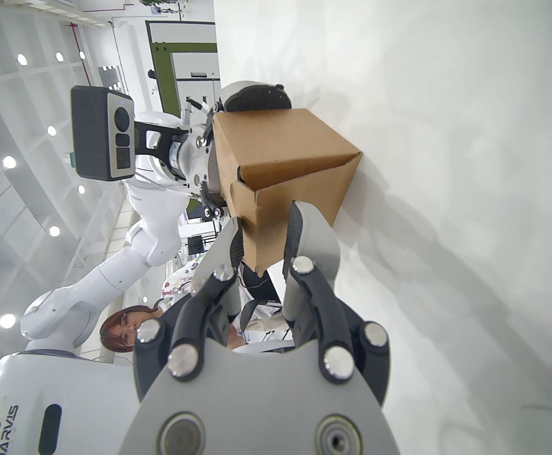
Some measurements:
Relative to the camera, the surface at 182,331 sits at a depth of 2.4 in.
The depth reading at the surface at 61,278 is 155.6 in.
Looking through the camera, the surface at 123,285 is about 19.2 in away.
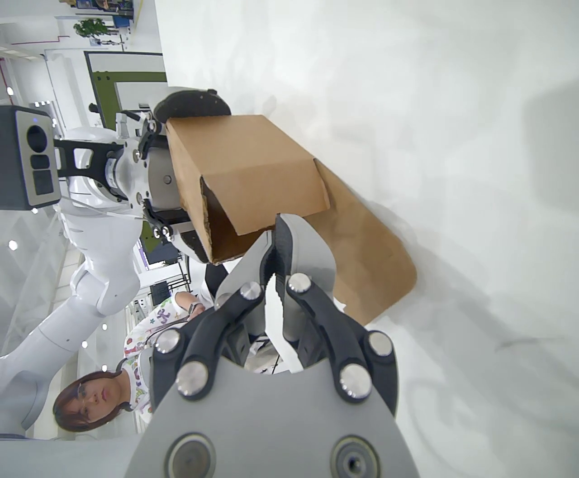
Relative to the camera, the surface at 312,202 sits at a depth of 5.5 in.
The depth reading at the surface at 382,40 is 3.6 in.
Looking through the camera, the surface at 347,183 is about 5.2 in away.
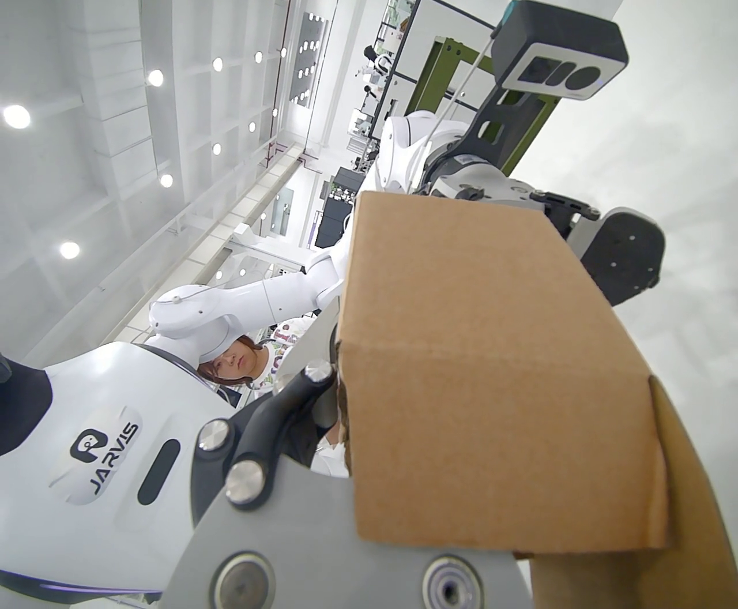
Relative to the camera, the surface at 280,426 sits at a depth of 2.6 in.
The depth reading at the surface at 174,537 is 11.1 in.
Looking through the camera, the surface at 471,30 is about 42.4 in away.
